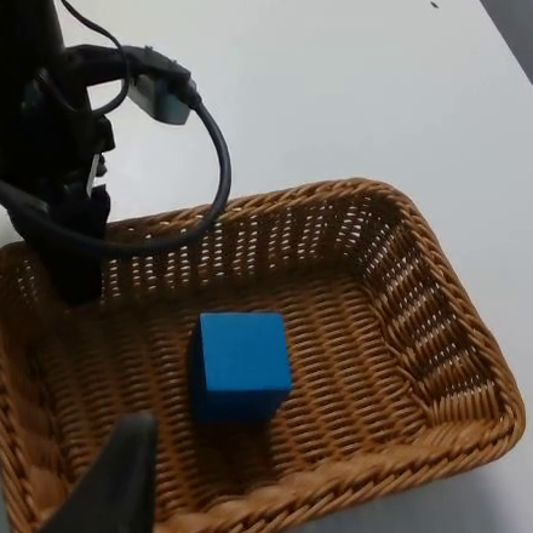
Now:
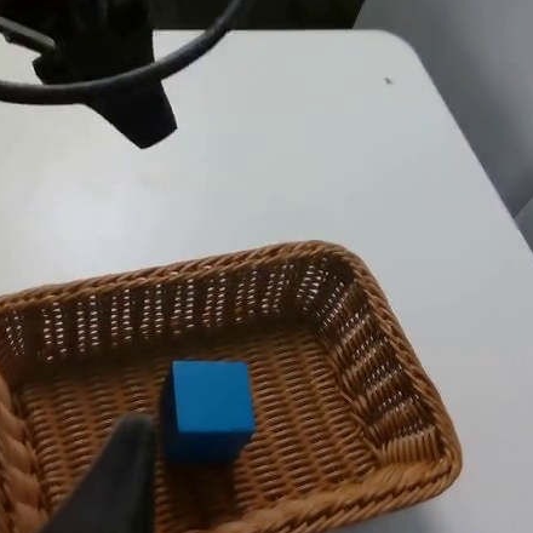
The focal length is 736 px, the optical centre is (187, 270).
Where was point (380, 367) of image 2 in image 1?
[431, 317]
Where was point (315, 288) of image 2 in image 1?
[357, 231]
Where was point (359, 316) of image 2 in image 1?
[406, 261]
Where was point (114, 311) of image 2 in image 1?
[135, 259]
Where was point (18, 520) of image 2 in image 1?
[33, 488]
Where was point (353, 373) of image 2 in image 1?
[400, 324]
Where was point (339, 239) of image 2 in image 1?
[383, 176]
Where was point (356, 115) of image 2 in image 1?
[401, 41]
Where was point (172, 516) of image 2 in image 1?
[203, 480]
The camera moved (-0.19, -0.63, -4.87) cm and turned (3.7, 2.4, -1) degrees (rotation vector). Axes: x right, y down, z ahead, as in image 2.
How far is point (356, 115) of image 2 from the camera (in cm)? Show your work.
Same point in image 1: (401, 41)
Lens distortion: small
Without the rotation = (401, 41) rotated by (-3.7, -2.4, 1) degrees = (368, 98)
Disparity in y = 98 - 115 = -17 px
Pixels from centre = 98 - 270 = -172 px
Depth = (focal length · move down - pixels from centre · move ahead) / disparity = (736 · (-0.63) - (-172) · (-4.87)) / (-17) = (-463.68 - 837.64) / (-17) = -1301.32 / (-17) = 76.5 cm
